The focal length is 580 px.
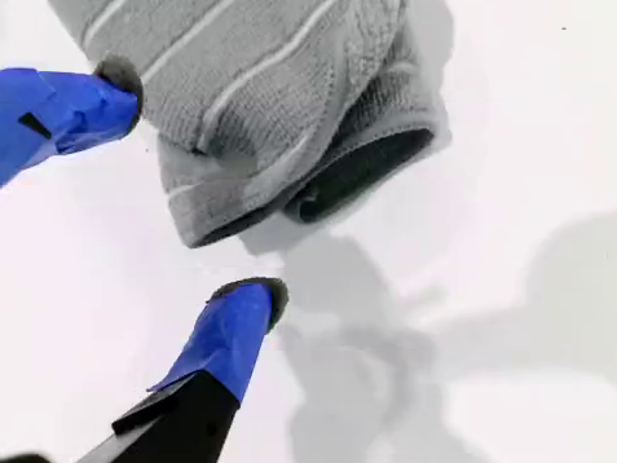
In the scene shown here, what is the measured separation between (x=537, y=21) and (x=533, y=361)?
9.8 centimetres

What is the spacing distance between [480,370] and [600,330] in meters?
0.036

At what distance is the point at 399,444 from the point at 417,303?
0.046 meters

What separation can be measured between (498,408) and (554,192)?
2.66 inches

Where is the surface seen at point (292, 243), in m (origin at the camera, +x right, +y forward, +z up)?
(-0.005, 0.200, -0.004)

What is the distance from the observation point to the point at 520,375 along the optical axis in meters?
0.178

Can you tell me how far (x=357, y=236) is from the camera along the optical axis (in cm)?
19.2

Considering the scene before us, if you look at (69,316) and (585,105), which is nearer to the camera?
(585,105)

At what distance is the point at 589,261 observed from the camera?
0.557 feet

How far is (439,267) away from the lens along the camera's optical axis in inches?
7.30

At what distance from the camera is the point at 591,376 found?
171mm

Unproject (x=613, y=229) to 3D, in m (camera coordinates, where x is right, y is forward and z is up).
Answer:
(0.085, 0.165, 0.001)

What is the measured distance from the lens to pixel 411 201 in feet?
0.605

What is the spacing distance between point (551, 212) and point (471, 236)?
2.4 cm

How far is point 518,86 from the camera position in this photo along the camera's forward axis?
0.164 metres

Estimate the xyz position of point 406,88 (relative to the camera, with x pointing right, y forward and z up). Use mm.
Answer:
(27, 158, 39)

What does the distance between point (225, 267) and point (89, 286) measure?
59 millimetres

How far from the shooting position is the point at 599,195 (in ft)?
0.537

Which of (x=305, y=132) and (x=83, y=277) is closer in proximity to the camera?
(x=305, y=132)

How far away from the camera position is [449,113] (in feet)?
0.571
